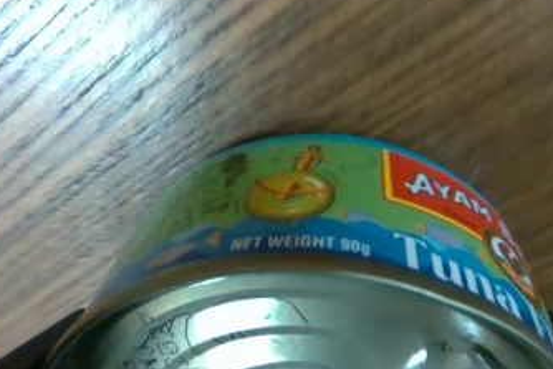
Question: What lateral and vertical jog brings the TCP onto the line toward the can?
Answer: 0.0 cm right, 2.6 cm up

